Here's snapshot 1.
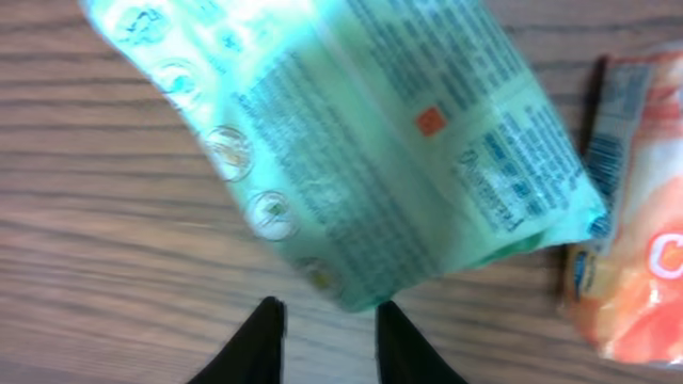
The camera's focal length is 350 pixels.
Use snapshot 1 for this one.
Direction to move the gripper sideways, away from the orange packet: left.
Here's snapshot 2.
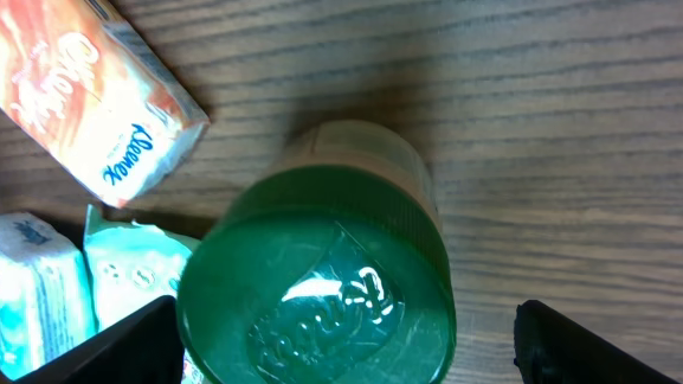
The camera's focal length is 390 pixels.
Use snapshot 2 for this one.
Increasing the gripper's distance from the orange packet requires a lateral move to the right.
